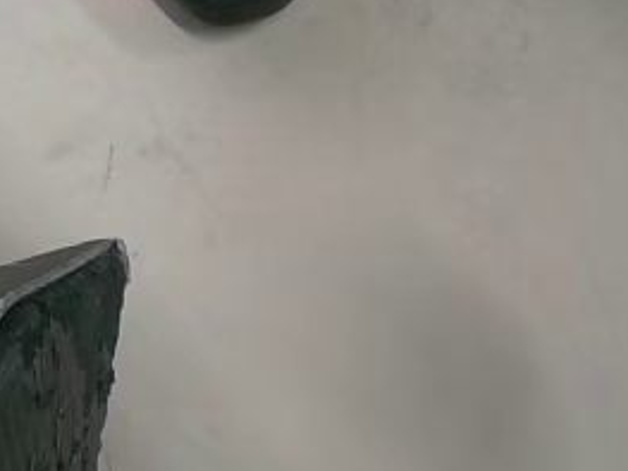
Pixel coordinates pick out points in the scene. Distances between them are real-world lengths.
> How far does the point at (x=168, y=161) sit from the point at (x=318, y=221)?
Somewhere around 1.0 inches.
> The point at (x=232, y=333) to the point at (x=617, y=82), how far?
Close to 3.6 inches.
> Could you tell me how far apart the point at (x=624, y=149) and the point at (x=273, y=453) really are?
About 3.4 inches, straight-line.
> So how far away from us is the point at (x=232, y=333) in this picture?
5.3 inches or so.
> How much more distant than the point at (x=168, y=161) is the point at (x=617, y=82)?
by 1.1 inches
